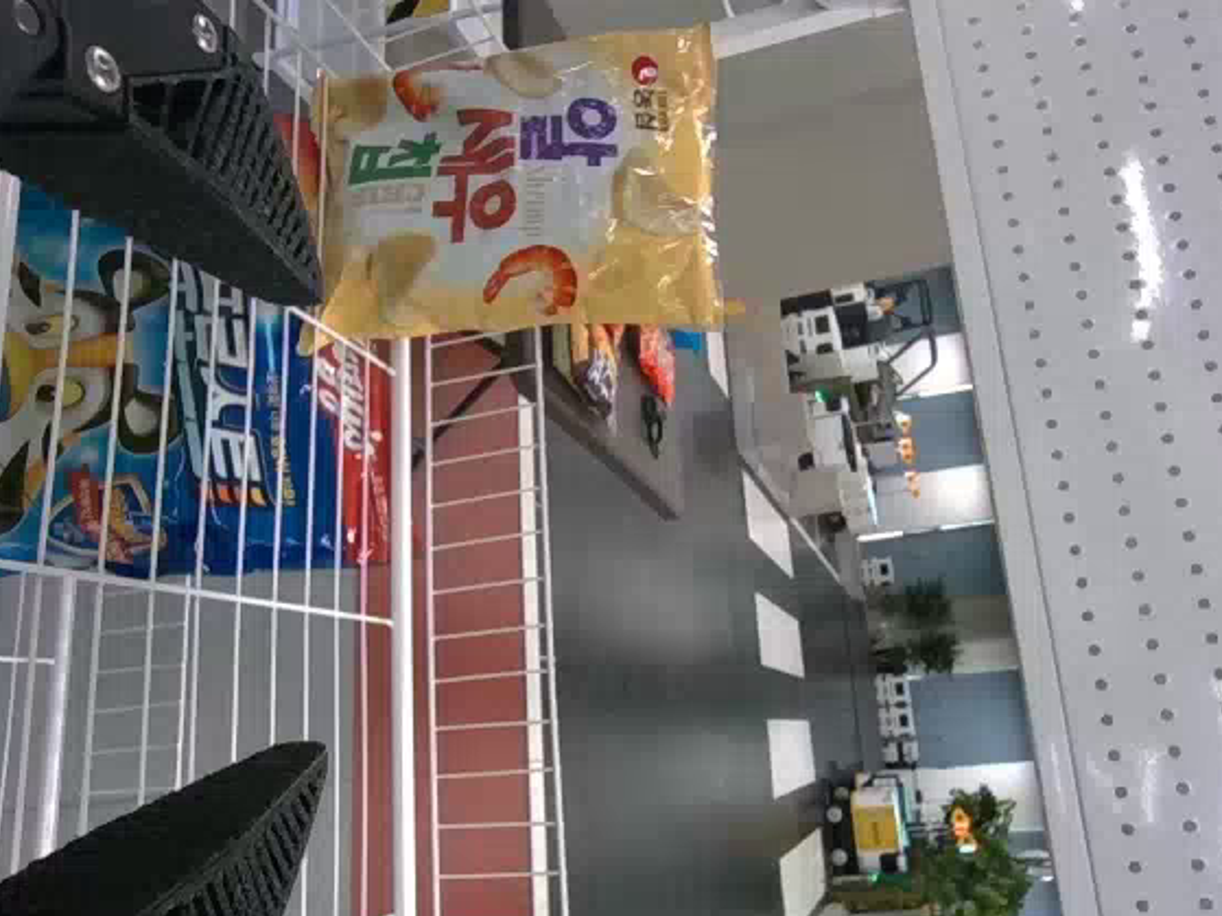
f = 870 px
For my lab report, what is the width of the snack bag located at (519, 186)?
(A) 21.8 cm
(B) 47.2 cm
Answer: A
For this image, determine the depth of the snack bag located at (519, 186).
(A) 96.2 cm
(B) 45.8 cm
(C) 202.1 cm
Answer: B
